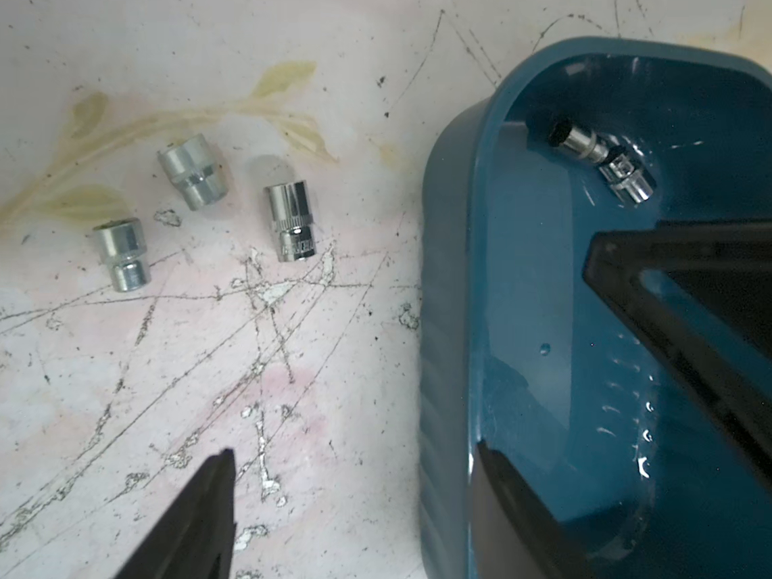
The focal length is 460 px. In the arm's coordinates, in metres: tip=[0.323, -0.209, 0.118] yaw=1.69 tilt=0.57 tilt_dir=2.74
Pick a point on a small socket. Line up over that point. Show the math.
Small socket: at (117, 237)
Going straight down, the gripper lands at: (281, 354)
Error right in the picture ≈ -0.060 m
Error up in the picture ≈ 0.047 m
Picture right, in the arm's axes = (cos(yaw), sin(yaw)) = (cos(1.69), sin(1.69)) = (-0.119, 0.993)
Picture up, in the arm's axes = (-sin(yaw), cos(yaw)) = (-0.993, -0.119)
Move = error right * picture right + error up * picture up = -0.060 * (-0.119, 0.993) + 0.047 * (-0.993, -0.119) = (-0.040, -0.065) m
Target = tip + move = (0.323, -0.209) + (-0.040, -0.065) = (0.283, -0.274) m
Length of the move = sqrt((-0.040)^2 + (-0.065)^2) = 0.076 m
Lined up before moving (within 0.02 m)? 0.076 >= 0.02, so no
